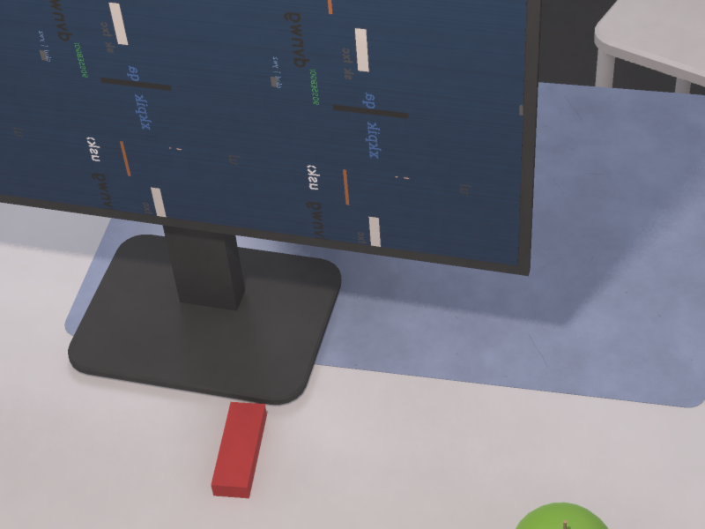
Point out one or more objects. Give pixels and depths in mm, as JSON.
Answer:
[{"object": "monitor", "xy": [265, 160], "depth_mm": 1110}]

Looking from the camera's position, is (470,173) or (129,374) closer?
(470,173)

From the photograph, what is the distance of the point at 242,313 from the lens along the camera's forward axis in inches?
50.01

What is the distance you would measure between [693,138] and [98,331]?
61.5 centimetres

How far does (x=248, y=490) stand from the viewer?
1.142 m

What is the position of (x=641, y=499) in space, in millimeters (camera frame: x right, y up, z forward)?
(230, -187, 1122)

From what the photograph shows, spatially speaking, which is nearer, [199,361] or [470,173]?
[470,173]

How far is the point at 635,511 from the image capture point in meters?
1.114

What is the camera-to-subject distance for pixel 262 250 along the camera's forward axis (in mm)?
1323

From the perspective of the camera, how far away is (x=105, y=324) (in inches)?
50.06

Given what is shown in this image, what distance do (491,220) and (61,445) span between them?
0.413 meters

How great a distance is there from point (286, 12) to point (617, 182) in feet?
1.614

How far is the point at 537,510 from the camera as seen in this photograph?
104.8 centimetres

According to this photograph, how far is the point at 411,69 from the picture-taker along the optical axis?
1.006 metres

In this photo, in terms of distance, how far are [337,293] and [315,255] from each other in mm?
60

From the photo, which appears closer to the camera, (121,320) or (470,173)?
(470,173)

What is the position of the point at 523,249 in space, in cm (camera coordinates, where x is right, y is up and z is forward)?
(13.4, 1.1, 111.1)

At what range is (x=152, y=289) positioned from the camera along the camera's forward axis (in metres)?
1.297
